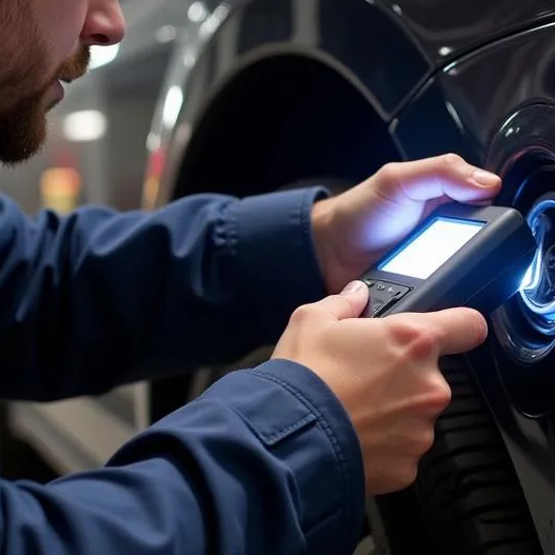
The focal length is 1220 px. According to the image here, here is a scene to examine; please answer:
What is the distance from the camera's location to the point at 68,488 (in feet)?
2.43

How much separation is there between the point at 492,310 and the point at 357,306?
0.09 meters

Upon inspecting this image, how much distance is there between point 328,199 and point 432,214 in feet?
0.78

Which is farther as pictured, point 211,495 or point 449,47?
point 449,47

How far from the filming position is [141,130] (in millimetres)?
1872

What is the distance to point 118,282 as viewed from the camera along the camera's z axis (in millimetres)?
1238

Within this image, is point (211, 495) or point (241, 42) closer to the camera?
point (211, 495)

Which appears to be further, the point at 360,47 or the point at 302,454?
the point at 360,47

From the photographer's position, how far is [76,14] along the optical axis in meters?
0.97

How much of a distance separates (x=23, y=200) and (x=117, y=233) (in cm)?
177

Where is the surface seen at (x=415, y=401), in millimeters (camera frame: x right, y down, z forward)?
(88, 78, 783)

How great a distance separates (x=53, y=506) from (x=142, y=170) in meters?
1.17

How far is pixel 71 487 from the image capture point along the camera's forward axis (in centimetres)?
74

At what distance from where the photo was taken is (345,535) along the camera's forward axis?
0.78 meters

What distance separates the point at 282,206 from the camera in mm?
1164

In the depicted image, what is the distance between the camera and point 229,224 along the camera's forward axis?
120cm

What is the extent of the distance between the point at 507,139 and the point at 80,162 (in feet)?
5.28

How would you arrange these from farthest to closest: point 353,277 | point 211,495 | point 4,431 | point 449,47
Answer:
1. point 4,431
2. point 353,277
3. point 449,47
4. point 211,495

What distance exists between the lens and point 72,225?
132 centimetres

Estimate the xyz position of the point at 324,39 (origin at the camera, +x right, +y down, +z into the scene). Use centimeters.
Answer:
(4, -21, 104)

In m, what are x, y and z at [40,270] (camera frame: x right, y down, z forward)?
(-0.25, -0.01, 1.28)

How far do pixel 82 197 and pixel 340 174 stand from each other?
110cm

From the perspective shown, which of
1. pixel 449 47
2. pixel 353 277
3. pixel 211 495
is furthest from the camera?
pixel 353 277
